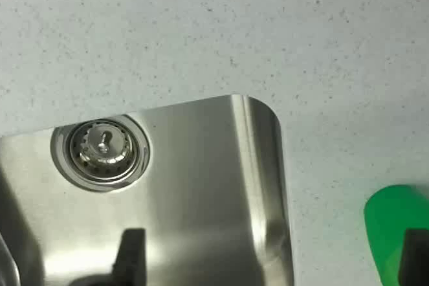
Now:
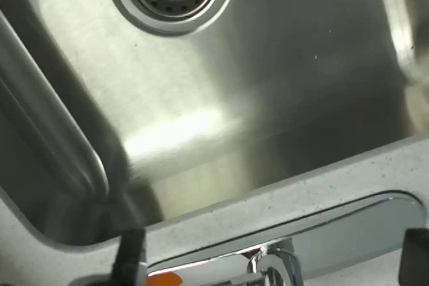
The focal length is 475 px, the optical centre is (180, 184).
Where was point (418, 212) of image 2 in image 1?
out of view
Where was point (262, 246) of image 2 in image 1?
out of view
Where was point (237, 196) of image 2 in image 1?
out of view
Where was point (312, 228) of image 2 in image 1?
out of view
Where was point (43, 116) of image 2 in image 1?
out of view
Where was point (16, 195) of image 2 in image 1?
out of view
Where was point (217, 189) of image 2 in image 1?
out of view
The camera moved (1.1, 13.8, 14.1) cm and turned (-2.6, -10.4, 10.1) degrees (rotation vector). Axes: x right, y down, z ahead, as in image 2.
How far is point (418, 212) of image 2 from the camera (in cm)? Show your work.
In image 1: out of view, so can't triangulate
Depth by eye ≈ 38.4 cm
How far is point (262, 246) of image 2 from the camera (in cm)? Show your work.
In image 1: out of view, so can't triangulate
Depth by eye ≈ 40.0 cm
